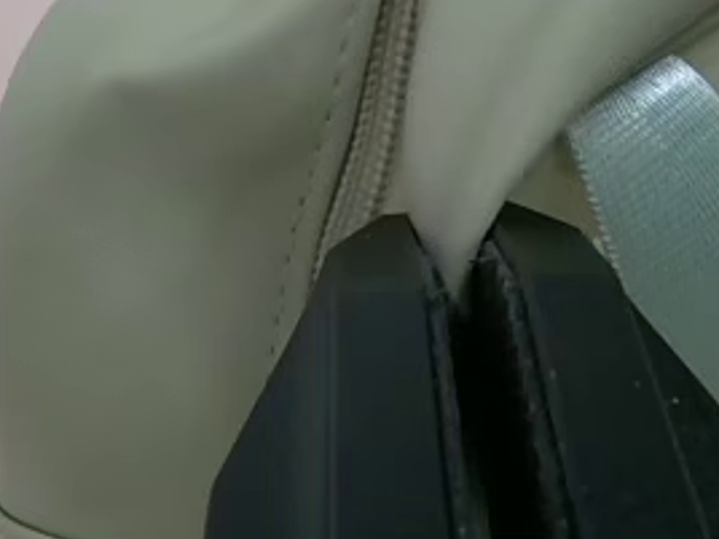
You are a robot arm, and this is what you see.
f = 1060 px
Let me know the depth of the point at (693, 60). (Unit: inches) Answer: 4.5 inches
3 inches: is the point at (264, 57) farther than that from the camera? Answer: yes
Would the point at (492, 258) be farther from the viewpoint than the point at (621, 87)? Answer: no
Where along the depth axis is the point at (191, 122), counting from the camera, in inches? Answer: 4.5 inches
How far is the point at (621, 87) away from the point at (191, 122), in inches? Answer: 1.8 inches
